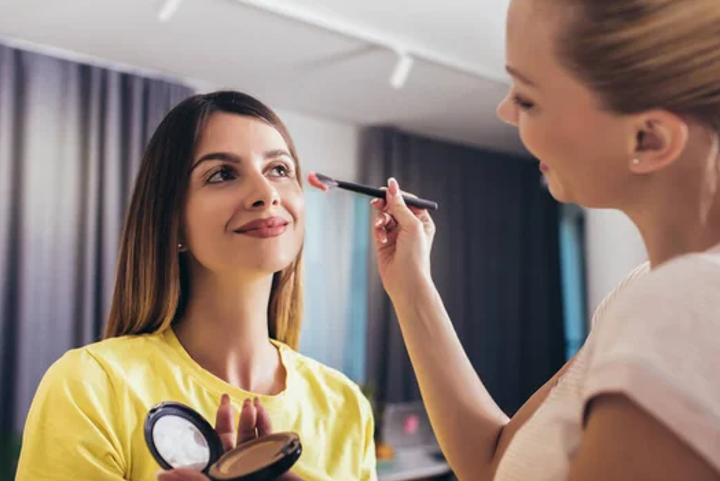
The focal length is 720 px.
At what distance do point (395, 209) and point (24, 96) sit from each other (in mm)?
2370

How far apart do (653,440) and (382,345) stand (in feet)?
11.3

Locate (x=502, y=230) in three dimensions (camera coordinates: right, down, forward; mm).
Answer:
(897, -65, 4524)

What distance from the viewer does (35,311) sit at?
2853 mm

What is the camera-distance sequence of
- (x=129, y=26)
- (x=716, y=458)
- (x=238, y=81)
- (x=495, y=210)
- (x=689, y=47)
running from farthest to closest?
(x=495, y=210) → (x=238, y=81) → (x=129, y=26) → (x=689, y=47) → (x=716, y=458)

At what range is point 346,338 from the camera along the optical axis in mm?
3821

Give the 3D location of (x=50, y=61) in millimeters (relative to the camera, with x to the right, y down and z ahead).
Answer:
(-1269, -734, 2964)

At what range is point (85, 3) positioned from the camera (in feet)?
8.44

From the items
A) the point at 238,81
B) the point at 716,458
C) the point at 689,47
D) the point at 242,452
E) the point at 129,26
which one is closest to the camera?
the point at 716,458

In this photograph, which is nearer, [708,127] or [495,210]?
[708,127]

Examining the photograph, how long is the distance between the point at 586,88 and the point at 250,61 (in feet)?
8.69

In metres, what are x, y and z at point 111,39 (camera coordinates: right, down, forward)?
(-0.99, -0.80, 2.88)

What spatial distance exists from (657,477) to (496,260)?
404cm

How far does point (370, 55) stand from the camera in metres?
3.09

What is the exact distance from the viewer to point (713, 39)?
57 cm

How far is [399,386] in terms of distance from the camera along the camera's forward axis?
154 inches

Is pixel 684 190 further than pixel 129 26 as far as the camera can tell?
No

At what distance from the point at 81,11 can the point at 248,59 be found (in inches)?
27.6

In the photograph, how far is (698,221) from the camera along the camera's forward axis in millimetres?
611

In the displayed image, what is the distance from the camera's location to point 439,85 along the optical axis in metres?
3.48

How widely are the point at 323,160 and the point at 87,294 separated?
4.79ft

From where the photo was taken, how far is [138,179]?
1.14 meters

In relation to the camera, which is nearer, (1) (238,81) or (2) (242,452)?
(2) (242,452)
